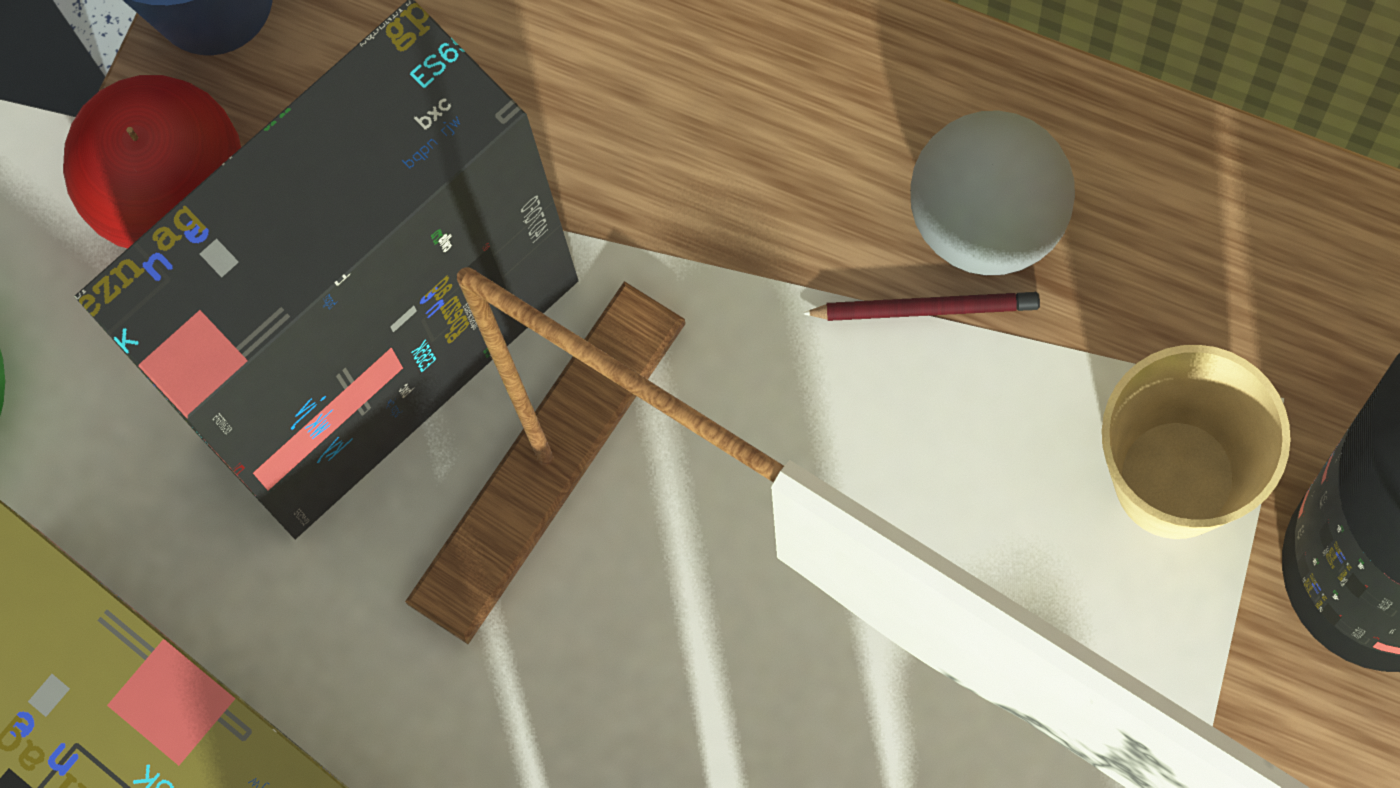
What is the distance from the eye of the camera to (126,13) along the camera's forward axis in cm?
217.3

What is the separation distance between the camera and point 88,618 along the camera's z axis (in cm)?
121.2

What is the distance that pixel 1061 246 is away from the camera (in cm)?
131.1

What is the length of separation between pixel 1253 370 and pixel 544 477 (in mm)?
288

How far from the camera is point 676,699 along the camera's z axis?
4.178 feet

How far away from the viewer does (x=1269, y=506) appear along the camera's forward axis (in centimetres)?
128.1

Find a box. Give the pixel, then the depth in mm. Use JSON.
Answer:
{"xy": [341, 268], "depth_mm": 1097}

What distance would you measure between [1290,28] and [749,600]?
1.608 feet

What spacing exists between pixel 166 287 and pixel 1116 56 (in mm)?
759

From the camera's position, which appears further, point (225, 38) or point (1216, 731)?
point (225, 38)

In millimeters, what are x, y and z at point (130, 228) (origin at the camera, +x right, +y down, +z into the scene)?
(-231, -67, 1280)

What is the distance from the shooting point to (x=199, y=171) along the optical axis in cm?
127.6

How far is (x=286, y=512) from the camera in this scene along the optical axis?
1258mm

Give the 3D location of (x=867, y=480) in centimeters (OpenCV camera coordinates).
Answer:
(6.8, 3.5, 129.1)

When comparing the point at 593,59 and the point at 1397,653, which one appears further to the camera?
the point at 593,59

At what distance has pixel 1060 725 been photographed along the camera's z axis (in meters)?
1.059

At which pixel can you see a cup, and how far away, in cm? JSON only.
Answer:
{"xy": [1194, 440], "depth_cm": 128.4}

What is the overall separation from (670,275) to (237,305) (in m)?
0.266
